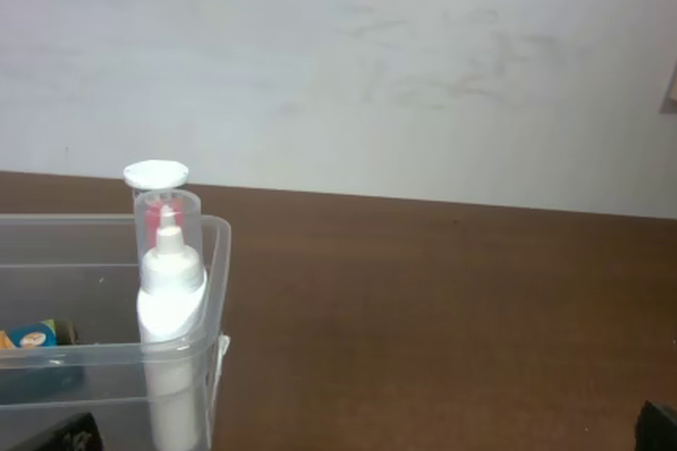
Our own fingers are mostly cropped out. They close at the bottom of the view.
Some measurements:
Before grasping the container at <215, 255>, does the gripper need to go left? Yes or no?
yes
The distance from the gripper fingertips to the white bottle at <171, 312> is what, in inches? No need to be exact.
7
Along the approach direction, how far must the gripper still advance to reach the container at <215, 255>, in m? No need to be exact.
0.19
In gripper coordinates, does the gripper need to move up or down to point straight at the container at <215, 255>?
down
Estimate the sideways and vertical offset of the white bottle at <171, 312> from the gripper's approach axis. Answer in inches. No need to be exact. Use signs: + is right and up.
-3, -2
